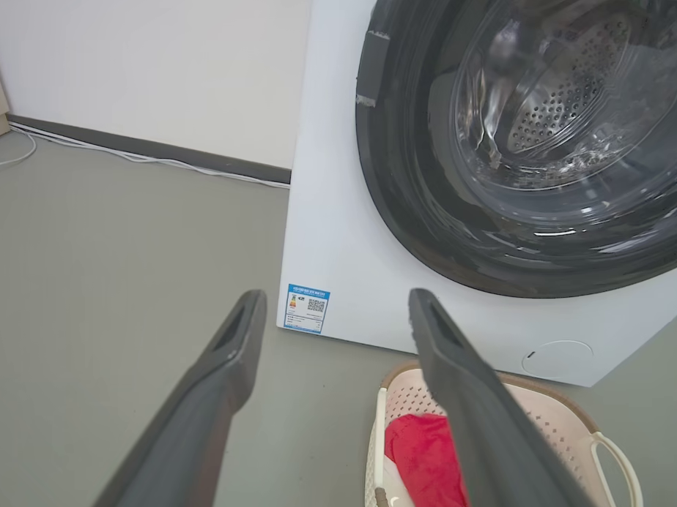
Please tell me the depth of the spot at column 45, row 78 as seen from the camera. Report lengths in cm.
Roughly 92.3 cm.
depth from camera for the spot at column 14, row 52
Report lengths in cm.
Roughly 88.0 cm.
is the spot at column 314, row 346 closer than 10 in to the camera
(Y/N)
N.
